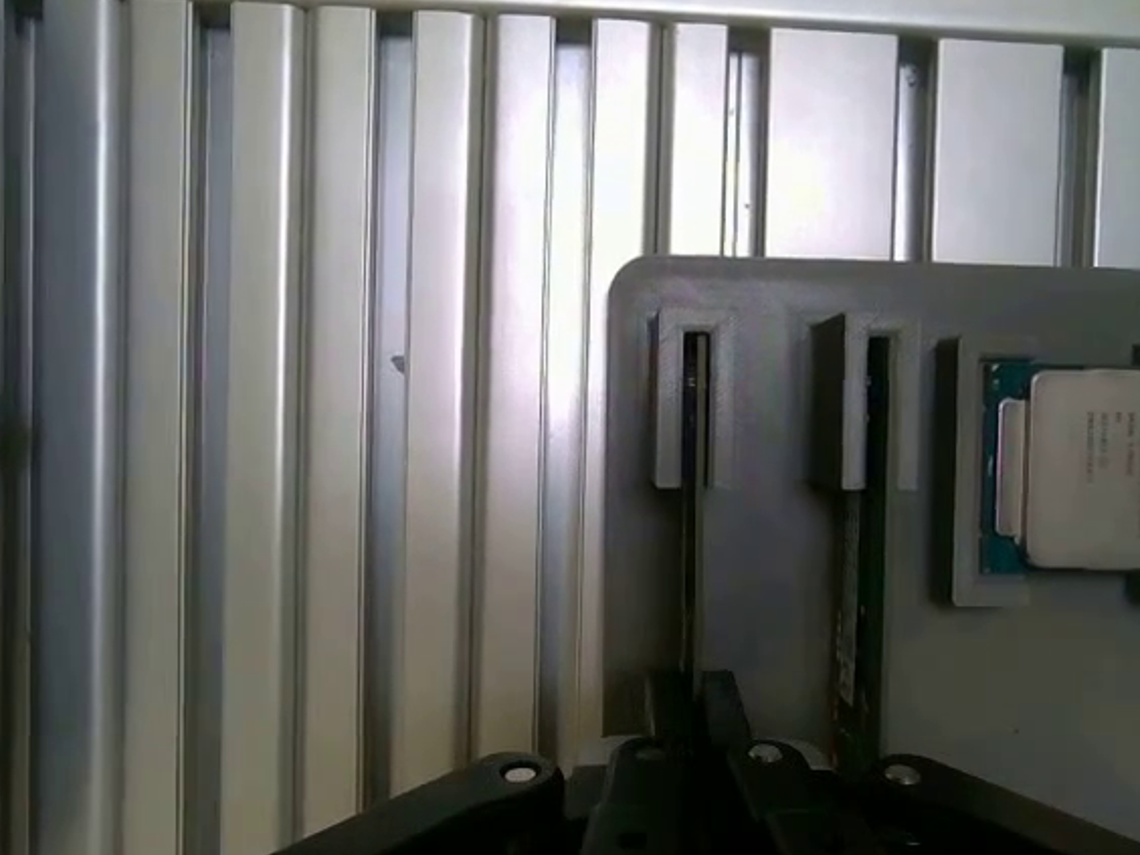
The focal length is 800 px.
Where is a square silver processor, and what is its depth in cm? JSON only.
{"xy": [1108, 455], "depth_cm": 16.6}
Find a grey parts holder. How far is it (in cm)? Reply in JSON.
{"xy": [1112, 698], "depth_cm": 18.2}
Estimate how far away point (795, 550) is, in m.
0.18
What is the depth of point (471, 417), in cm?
18.3
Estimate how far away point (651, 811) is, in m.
0.09
